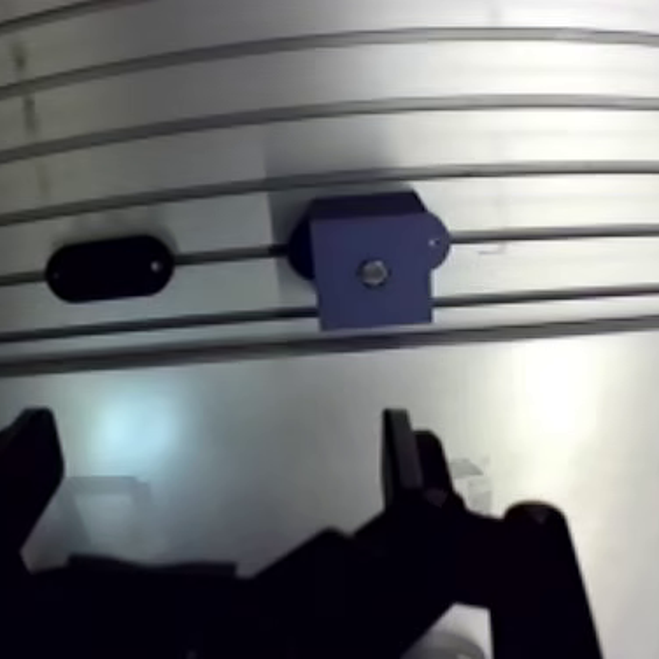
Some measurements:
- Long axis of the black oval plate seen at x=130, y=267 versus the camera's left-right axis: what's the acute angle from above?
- About 2 deg.
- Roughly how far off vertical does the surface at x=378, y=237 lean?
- About 87 deg.
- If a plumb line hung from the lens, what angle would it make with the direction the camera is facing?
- About 21 deg.
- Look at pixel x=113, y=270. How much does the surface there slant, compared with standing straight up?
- About 77 deg.
